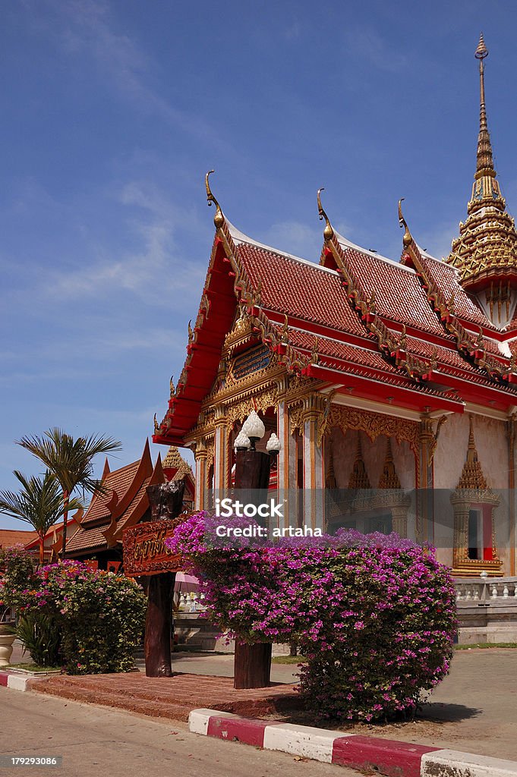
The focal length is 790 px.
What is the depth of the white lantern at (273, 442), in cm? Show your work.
Opposite edges: (273, 432), (273, 454)
Real size ≈ 23.9 cm
Size in the image = 454 − 432 = 22 px
Depth = focal length × real size / size in the image = 790 × 23.9 / 22 = 858.2 cm
